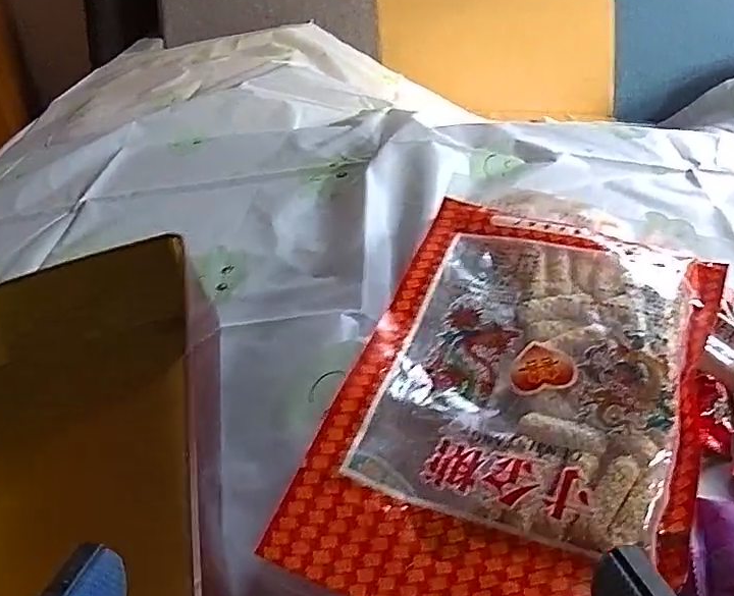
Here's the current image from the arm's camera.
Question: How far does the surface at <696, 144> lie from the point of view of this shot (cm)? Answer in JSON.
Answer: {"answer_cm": 45.7}

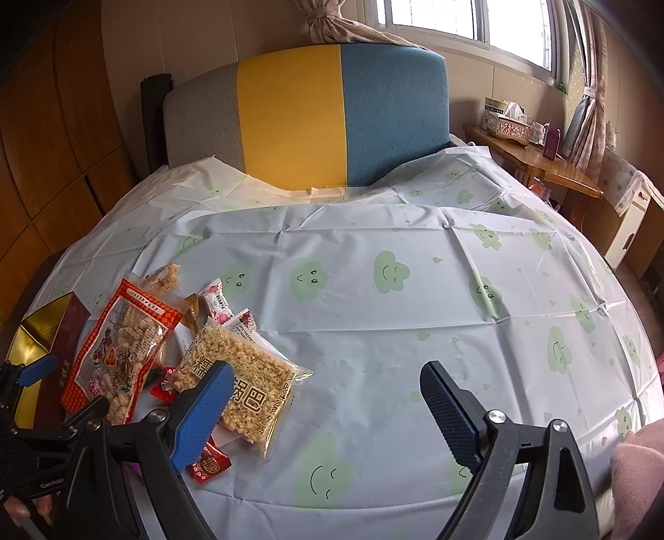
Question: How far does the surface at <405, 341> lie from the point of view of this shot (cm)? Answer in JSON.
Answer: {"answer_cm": 23.9}

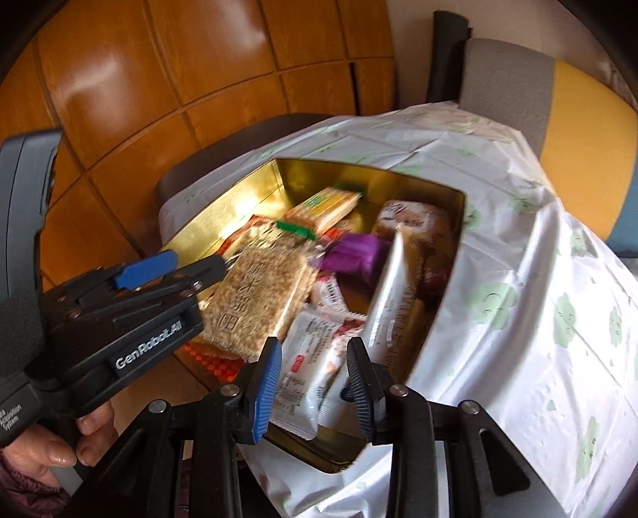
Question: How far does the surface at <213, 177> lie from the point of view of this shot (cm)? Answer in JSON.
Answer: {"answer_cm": 46.5}

